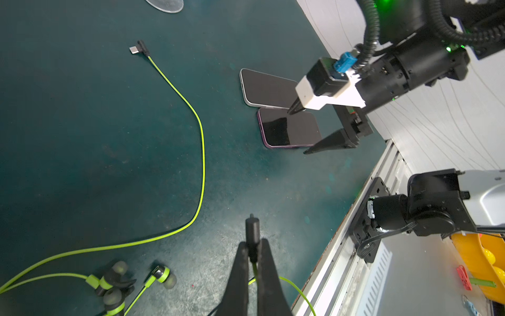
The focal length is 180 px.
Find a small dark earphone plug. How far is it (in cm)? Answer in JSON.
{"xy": [162, 275], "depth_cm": 16.9}
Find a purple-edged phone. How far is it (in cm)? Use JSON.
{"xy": [288, 131], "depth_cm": 33.6}
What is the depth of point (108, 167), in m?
0.184
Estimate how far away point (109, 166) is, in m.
0.184
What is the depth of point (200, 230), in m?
0.208
